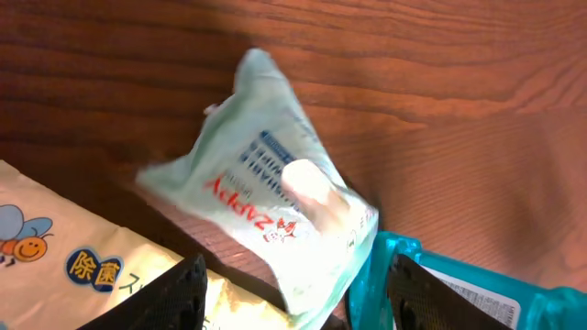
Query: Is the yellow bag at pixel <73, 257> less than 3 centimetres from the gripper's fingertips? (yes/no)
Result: no
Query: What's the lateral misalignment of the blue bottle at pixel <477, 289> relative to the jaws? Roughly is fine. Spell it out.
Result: nine centimetres right
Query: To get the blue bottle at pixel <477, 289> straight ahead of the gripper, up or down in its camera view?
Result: down
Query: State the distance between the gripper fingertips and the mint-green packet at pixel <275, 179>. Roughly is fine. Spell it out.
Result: five centimetres
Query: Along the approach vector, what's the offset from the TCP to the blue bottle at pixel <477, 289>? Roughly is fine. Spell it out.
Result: three centimetres
